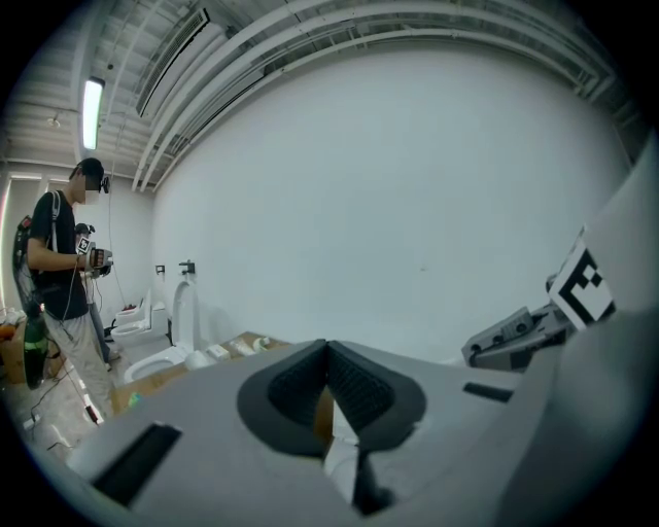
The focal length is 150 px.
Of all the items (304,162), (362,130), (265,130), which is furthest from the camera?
(265,130)

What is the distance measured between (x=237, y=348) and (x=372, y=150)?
1115 millimetres

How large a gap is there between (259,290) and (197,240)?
880 millimetres

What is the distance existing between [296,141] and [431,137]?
0.69 metres

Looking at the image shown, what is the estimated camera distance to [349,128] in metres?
0.62

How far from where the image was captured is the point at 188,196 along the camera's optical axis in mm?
1203

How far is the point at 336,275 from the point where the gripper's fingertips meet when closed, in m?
0.56

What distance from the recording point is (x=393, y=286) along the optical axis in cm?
58.3

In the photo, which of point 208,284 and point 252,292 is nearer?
point 252,292

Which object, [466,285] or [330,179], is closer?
[466,285]

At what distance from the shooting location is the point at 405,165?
54.5 centimetres

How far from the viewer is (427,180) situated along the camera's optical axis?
51.7 centimetres

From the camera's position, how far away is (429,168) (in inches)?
20.07

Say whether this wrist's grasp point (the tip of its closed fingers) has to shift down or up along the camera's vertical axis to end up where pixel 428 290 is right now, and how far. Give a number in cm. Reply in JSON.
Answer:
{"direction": "down", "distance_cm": 5.2}

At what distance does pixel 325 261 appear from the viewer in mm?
684

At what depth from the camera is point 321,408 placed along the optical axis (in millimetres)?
532

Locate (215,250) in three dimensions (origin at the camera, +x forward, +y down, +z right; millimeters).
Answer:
(997, -95, -824)

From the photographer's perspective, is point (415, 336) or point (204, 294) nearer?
point (415, 336)

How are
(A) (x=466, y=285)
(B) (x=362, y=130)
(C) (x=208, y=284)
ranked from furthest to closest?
(C) (x=208, y=284) → (B) (x=362, y=130) → (A) (x=466, y=285)

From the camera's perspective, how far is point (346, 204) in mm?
642

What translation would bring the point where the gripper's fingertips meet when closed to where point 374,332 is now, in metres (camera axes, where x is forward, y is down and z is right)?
(0.501, 0.241, 0.187)

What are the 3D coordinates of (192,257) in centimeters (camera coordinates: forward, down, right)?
(115.8, -5.2, -124.5)

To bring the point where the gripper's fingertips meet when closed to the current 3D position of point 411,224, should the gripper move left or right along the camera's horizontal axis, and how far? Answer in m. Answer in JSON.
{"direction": "right", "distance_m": 0.315}

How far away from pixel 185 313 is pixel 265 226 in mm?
806

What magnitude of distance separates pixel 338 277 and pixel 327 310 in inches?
6.31

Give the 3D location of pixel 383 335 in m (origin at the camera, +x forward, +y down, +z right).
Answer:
(0.597, 0.300, 0.232)

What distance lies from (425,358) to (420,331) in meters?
0.13
